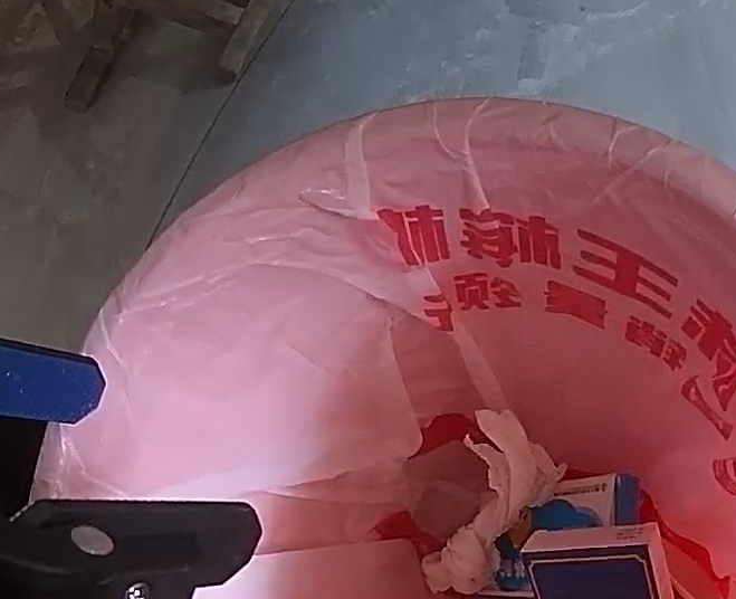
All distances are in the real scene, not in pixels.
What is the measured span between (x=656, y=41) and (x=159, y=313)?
442 mm

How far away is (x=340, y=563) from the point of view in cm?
32.0

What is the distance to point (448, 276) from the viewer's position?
0.24 metres

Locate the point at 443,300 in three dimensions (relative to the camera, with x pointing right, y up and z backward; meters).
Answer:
(0.028, 0.000, -0.252)

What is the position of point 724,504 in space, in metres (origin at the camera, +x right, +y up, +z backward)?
(0.134, -0.074, -0.225)

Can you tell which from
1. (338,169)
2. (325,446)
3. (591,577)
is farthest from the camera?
(325,446)

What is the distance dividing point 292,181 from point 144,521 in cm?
11.6

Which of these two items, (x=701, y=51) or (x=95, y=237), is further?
(x=95, y=237)

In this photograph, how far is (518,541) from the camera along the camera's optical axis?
336mm

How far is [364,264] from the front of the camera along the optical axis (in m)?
0.23

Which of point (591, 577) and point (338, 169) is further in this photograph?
point (591, 577)

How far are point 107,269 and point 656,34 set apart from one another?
20.47 inches

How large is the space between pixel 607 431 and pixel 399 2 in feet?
1.52

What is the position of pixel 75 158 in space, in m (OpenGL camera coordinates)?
(-0.336, 0.176, -0.730)

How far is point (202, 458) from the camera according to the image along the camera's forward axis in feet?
0.81

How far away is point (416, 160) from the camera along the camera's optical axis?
19.3cm

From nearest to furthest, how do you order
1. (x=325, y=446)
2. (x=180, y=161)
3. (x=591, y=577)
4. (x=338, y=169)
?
(x=338, y=169)
(x=591, y=577)
(x=325, y=446)
(x=180, y=161)

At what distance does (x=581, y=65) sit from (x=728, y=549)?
389mm

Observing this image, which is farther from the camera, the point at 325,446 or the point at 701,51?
the point at 701,51

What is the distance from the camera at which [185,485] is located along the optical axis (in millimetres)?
242

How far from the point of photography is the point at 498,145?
18.0 cm

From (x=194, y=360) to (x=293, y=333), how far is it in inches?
1.54

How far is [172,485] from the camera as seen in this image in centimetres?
23.7
